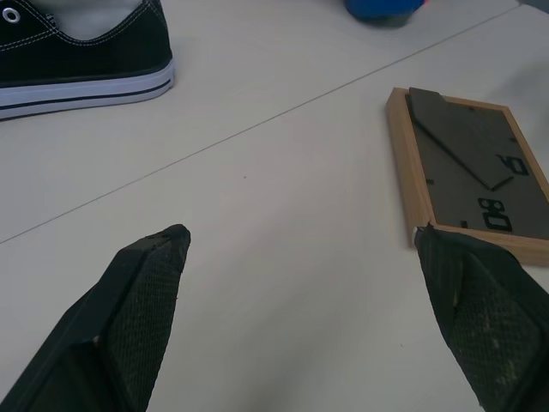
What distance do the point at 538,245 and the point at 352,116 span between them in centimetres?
18.0

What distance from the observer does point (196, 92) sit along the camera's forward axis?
31.6 cm

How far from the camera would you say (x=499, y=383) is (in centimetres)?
6.5

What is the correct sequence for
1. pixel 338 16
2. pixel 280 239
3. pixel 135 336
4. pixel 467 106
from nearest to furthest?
pixel 135 336
pixel 280 239
pixel 467 106
pixel 338 16

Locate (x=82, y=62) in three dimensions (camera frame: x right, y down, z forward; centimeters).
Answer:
(-15.3, -11.6, 26.7)

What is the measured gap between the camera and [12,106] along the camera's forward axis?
0.26m

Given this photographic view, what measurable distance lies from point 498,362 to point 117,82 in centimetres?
30.9

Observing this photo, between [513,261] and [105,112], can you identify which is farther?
[105,112]

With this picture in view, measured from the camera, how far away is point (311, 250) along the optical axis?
0.758ft

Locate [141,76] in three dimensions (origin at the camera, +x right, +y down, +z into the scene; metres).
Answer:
(-0.113, -0.112, 0.286)

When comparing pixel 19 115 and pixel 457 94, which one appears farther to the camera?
pixel 457 94

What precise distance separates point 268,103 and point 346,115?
75 millimetres

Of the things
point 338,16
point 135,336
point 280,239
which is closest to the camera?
point 135,336

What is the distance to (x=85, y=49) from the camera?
0.866 feet

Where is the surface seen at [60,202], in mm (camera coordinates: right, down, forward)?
(-148, -4, 232)

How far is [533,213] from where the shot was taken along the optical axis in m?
0.24

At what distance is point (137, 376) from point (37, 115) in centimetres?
29.3

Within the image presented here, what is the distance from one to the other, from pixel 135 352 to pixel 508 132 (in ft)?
1.13

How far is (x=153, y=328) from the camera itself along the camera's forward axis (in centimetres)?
7.6

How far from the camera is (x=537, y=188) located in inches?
10.23

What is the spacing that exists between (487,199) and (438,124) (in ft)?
0.24

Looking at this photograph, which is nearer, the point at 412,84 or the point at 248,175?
the point at 248,175

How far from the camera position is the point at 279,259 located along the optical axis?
224 millimetres
